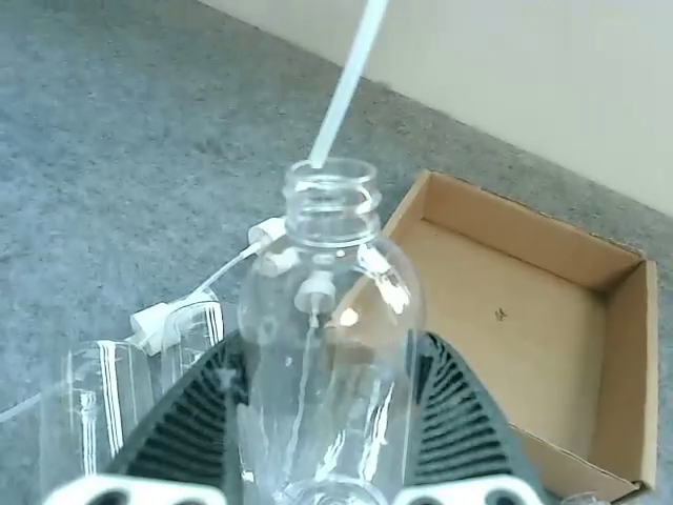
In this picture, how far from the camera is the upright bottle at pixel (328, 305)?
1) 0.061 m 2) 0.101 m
2)
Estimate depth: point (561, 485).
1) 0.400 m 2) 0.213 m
2)
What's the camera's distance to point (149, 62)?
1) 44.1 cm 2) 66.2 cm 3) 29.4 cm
1)
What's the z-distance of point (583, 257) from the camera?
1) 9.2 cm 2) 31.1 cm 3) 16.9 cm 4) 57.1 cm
2)
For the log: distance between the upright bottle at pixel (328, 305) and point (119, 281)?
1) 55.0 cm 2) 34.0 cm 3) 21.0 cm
3)
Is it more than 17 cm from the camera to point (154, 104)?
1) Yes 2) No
1)
